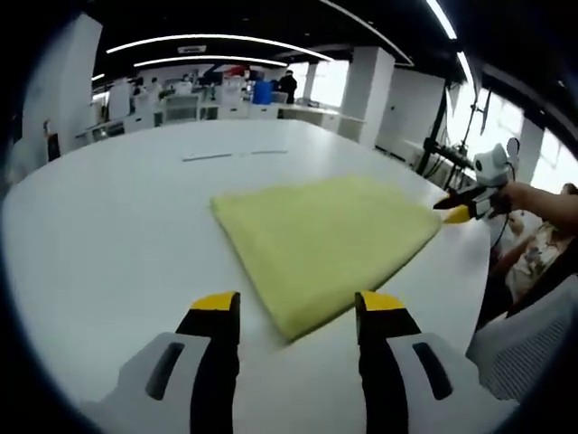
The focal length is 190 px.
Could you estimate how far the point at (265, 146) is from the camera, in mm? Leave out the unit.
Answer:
533
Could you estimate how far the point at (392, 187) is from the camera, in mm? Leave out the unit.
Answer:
441
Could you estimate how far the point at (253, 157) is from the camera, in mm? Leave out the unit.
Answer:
446
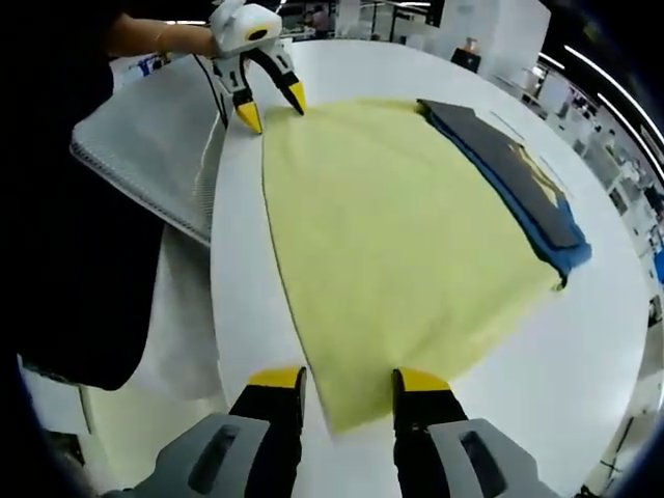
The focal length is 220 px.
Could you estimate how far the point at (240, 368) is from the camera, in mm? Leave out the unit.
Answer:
117
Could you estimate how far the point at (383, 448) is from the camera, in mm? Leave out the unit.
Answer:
98
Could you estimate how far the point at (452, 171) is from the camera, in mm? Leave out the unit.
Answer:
205
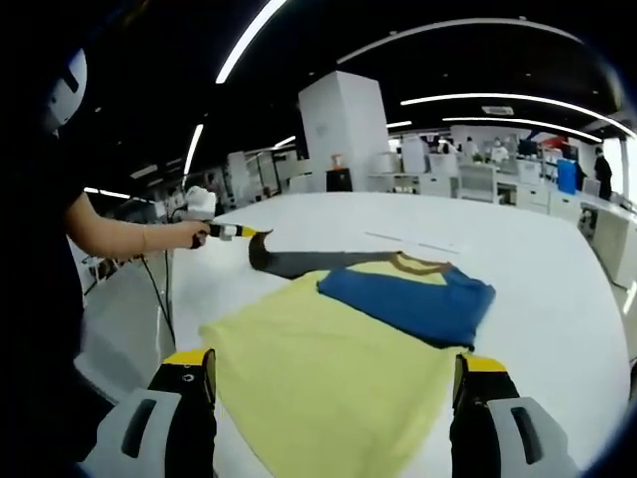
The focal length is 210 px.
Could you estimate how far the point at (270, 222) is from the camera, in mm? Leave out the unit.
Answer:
1013
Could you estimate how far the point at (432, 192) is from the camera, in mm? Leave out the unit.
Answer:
2163
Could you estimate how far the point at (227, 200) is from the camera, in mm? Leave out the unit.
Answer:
5140
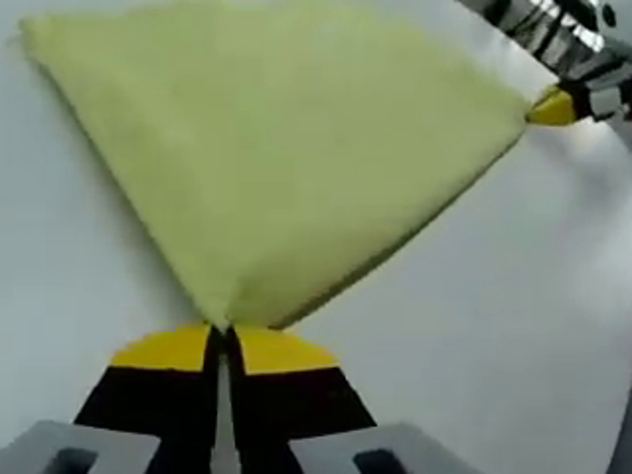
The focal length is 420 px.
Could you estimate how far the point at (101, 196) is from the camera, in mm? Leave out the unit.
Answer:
147
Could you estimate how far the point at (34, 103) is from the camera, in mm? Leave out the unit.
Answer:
155
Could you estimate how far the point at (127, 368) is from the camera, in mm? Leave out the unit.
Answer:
88
